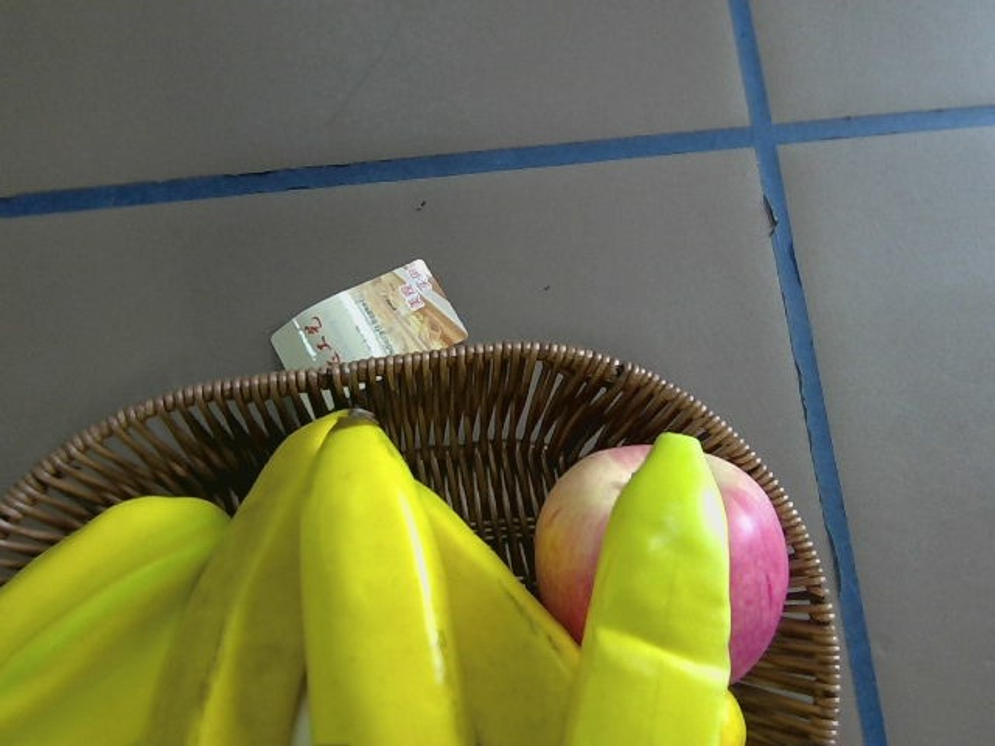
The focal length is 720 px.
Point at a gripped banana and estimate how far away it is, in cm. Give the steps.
Position in the image: (381, 641)
Edges: (304, 589), (443, 576)
Apparent span = √((443 − 304)² + (589 − 576)²) = 140 px
True span ≈ 3.7 cm
Depth = focal length × true span / apparent span = 720 × 3.7 / 140 = 19.0 cm
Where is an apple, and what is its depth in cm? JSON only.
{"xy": [579, 504], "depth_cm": 23.0}
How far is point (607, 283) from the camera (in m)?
0.31
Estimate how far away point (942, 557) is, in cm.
31.0
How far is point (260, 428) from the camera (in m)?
0.26
